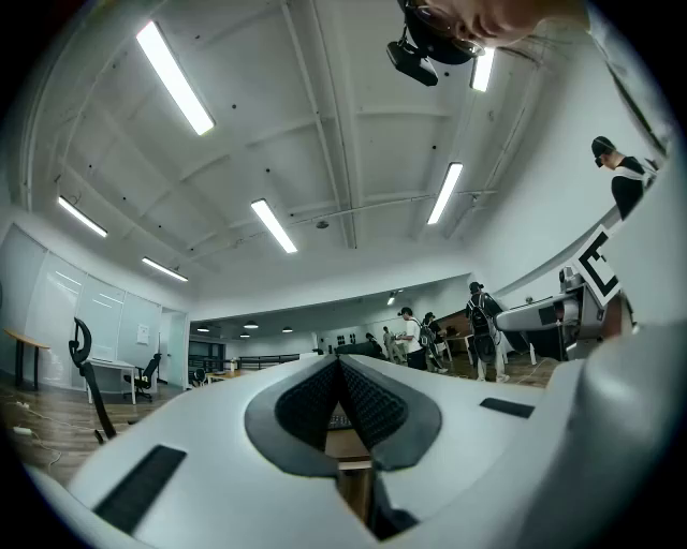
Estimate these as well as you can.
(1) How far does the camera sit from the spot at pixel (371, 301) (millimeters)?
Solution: Looks like 6169 mm.
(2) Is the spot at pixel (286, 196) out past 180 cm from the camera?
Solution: yes
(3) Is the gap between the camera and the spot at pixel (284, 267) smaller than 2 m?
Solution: no
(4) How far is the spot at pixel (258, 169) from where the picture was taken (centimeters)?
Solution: Estimated at 221.9 cm.
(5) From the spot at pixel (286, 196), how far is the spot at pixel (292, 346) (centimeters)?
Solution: About 502.7 cm.
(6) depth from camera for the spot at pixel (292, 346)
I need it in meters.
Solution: Approximately 5.529 m.
